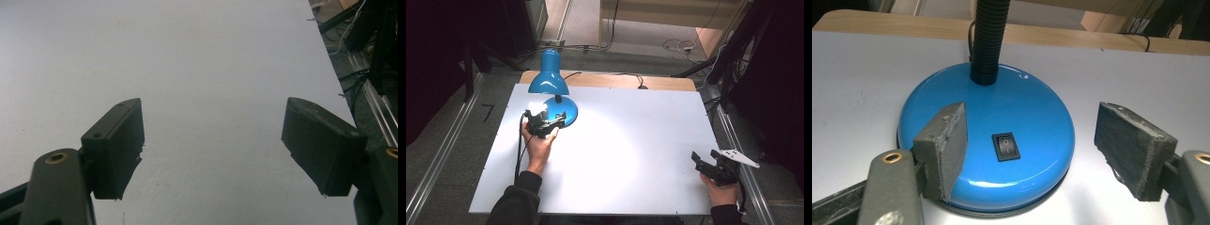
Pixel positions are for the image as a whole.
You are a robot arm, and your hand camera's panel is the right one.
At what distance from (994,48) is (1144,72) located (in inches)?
10.18

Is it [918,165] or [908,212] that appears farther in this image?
[918,165]

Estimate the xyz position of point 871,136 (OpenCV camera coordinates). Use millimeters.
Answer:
(-106, 18, 154)

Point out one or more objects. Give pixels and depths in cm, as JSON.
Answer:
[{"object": "black rocker switch", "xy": [1006, 145], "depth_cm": 13.9}]

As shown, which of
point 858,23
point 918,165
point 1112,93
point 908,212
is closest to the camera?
point 908,212

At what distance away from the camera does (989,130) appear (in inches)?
5.79

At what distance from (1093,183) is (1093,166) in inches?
0.63

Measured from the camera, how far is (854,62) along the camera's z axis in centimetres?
20.3

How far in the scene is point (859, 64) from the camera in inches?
7.98

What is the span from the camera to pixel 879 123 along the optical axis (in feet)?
0.531

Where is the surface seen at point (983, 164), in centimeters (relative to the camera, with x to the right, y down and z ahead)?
(-1.8, 3.3, 12.9)

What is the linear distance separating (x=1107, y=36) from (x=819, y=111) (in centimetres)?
45.3

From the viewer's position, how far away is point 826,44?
0.698 feet

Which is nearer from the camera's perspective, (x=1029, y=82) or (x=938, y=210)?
(x=938, y=210)

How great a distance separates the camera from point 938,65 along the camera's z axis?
224mm

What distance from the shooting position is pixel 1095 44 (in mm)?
376

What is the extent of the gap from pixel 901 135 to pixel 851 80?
99mm

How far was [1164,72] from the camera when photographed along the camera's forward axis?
0.315 meters
